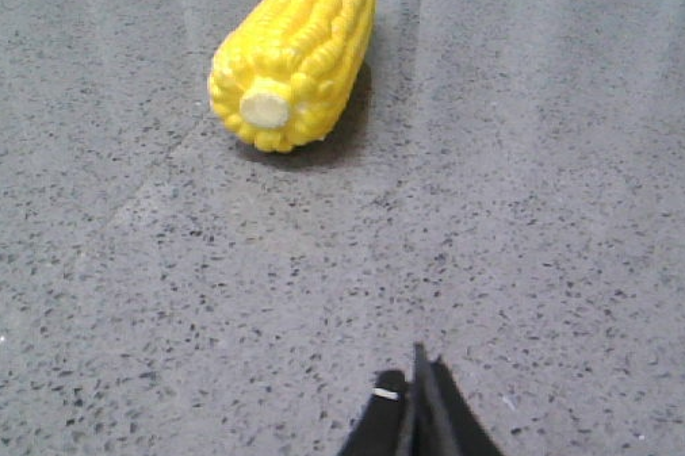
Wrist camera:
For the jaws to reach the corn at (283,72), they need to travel 46 millimeters left, 43 millimeters up and 138 millimeters forward.
